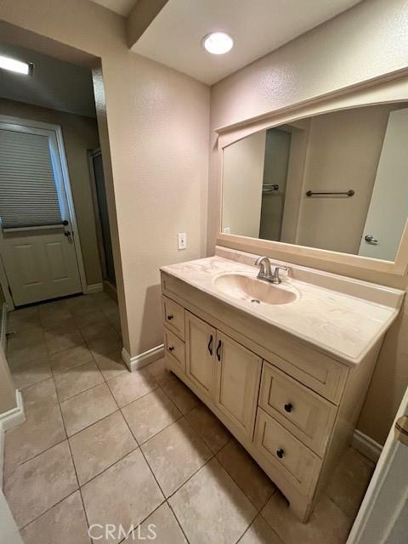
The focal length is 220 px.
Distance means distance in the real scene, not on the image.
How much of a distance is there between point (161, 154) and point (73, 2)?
741mm

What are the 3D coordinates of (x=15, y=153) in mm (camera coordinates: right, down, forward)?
(-1962, -1235, 2316)

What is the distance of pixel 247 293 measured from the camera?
4.49ft

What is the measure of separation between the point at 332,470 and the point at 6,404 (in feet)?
5.89

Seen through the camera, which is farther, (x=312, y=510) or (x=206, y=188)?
(x=206, y=188)

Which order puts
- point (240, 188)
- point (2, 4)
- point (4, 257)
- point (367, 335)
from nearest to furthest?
point (367, 335), point (2, 4), point (240, 188), point (4, 257)

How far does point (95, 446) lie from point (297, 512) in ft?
3.38

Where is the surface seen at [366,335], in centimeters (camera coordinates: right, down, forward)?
(55, 22, 76)

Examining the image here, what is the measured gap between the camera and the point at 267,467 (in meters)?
1.02

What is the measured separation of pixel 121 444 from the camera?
1226 mm

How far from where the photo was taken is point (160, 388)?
1594mm

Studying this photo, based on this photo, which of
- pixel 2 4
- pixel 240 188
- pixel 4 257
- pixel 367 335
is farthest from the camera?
pixel 4 257

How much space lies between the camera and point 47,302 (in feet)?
9.32

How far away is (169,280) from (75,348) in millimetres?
1282

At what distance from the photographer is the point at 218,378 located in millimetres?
1188

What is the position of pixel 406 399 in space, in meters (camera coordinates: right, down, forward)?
(0.43, 0.27, 0.47)

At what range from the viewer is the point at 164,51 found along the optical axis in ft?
4.09

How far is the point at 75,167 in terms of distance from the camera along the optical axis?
2.65 metres

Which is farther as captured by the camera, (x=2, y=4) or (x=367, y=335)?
(x=2, y=4)

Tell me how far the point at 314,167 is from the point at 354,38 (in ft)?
1.61

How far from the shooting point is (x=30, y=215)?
8.25ft

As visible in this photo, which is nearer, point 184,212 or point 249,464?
point 249,464

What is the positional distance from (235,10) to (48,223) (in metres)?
2.67
